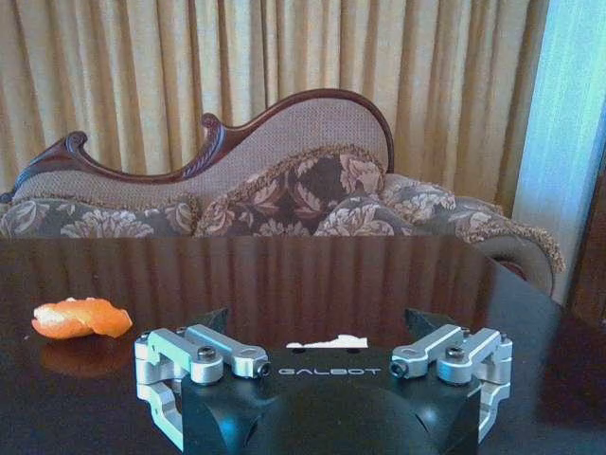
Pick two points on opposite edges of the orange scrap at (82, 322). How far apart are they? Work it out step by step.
True span ≈ 2.6 cm
Endpoints: (82, 300), (82, 336)
Span in the image = 336 - 300 = 36 px
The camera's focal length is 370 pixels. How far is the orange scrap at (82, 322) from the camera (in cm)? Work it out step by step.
Distance = focal length * true span / span in the image = 370 * 2.6 / 36 = 26.7 cm
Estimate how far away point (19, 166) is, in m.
2.066
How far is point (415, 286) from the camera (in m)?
0.369
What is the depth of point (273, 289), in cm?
36.0
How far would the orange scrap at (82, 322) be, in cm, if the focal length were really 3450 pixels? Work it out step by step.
Distance = focal length * true span / span in the image = 3450 * 2.6 / 36 = 249.2 cm
